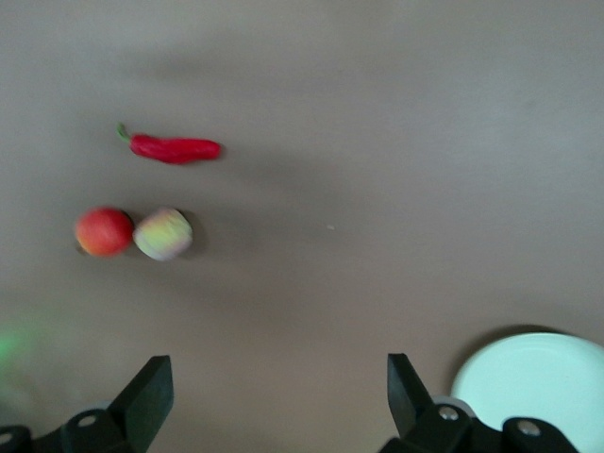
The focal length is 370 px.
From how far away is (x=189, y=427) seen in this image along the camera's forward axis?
68.7 centimetres

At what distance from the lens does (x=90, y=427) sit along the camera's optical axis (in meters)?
0.100

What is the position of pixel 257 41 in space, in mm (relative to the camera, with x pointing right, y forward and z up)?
(-65, 501, 258)

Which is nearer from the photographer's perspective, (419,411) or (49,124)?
(419,411)

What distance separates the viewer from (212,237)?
0.586 meters

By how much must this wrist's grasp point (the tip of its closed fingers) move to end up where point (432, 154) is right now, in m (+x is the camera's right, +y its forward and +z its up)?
(0.182, 0.322, 0.158)

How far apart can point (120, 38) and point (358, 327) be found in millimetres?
568

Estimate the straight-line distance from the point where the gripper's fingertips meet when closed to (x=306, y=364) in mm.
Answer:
469

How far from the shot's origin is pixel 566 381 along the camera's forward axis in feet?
1.675

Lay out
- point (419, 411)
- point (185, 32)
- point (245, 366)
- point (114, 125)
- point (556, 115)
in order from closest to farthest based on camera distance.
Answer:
point (419, 411) < point (556, 115) < point (185, 32) < point (114, 125) < point (245, 366)

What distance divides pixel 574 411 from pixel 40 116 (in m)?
0.941

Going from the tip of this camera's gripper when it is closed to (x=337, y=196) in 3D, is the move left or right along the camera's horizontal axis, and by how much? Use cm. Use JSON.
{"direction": "right", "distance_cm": 5.8}

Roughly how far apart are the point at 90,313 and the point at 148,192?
0.903ft

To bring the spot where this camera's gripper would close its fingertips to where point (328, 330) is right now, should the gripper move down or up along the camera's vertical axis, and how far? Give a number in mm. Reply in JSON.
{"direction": "down", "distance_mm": 103}

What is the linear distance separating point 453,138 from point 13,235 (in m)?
0.770

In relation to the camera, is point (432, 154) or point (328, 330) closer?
point (432, 154)

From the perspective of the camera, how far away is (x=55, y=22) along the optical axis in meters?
0.556

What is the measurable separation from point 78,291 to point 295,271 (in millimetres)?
418

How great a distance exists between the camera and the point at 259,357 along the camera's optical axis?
0.618 meters

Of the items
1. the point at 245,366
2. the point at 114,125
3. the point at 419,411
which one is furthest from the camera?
the point at 245,366

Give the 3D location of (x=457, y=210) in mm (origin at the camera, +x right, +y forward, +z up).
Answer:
(208, 496, 23)

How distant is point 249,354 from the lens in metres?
0.621

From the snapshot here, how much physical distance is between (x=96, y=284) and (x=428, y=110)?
2.041ft

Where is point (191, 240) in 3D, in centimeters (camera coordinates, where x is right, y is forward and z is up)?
(-18.5, 59.5, -2.0)

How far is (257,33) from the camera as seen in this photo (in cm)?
49.9

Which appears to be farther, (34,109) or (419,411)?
(34,109)

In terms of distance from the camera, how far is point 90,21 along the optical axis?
1.787 feet
